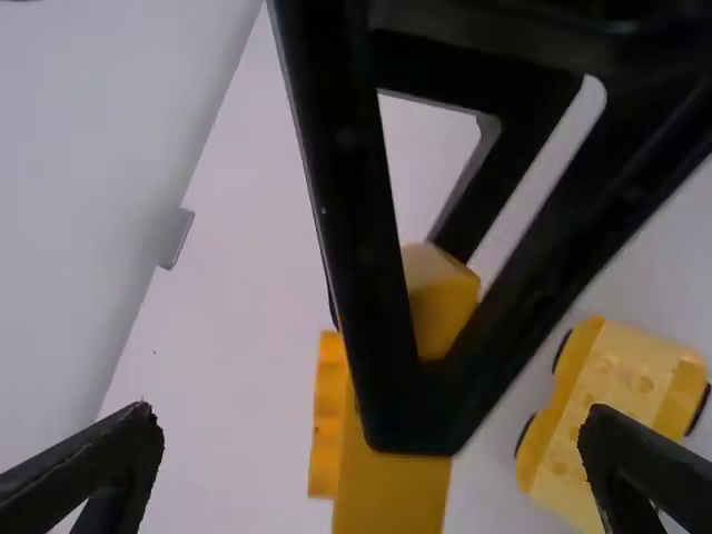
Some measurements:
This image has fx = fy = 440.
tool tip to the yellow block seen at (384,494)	2.5 centimetres.
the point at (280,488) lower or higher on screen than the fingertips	Lower.
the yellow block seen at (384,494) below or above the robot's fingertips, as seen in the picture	Below.
